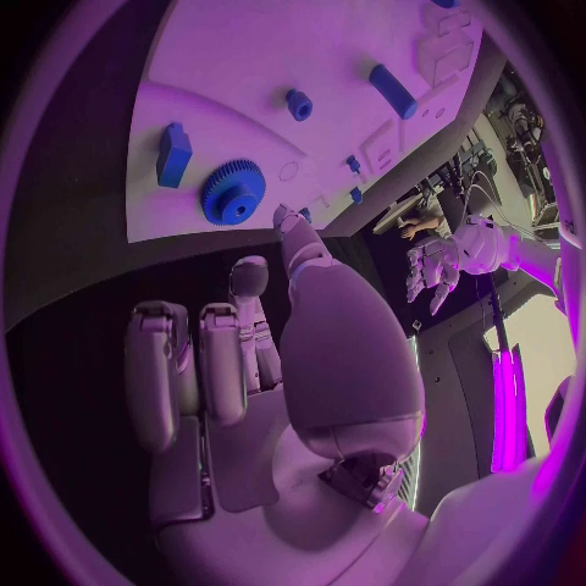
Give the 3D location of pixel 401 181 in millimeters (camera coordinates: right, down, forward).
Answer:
(331, -262, 375)

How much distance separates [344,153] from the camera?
17.1 centimetres

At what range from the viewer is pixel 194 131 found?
7.4 cm

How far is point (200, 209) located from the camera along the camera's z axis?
0.137 m

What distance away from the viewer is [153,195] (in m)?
0.092

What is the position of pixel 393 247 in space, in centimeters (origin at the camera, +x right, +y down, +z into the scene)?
(176.9, -61.3, 240.1)

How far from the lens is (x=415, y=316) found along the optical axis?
2457 mm

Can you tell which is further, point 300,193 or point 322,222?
point 322,222

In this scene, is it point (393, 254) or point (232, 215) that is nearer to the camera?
point (232, 215)

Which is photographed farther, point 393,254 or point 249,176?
point 393,254

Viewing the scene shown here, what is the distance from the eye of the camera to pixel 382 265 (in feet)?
8.499

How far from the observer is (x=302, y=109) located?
0.247 ft

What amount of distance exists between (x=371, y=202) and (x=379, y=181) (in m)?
0.125

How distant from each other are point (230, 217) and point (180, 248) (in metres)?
0.081

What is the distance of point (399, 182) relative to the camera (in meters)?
0.380

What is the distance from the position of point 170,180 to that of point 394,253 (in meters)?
3.056

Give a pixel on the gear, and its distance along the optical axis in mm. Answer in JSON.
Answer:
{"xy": [233, 192], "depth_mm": 120}

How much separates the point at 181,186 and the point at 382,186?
1.409 ft
